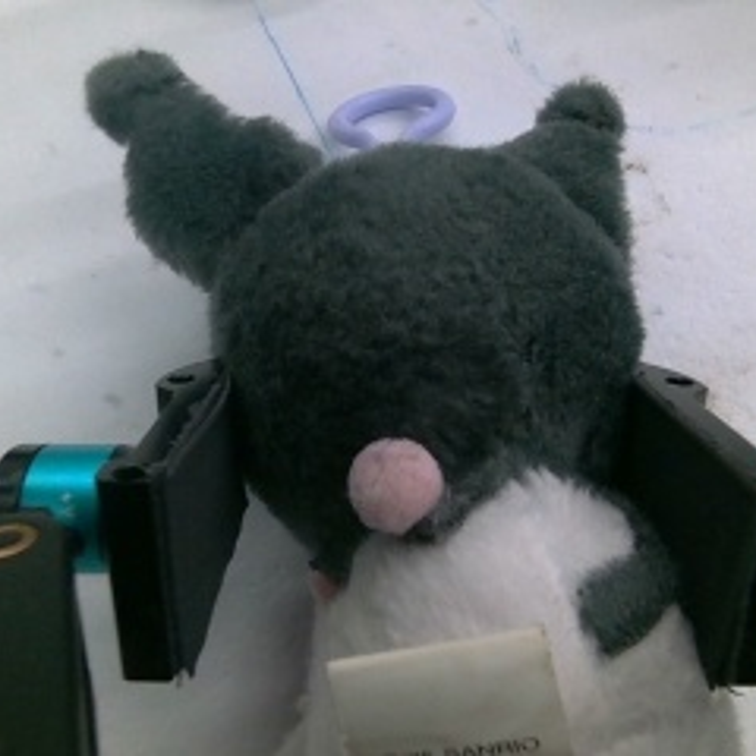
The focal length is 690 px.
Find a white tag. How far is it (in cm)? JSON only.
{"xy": [445, 700], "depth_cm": 6.1}
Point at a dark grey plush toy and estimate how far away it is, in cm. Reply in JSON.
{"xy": [429, 332], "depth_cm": 7.3}
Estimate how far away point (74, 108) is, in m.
0.163
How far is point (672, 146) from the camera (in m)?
0.151
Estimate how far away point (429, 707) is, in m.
0.061
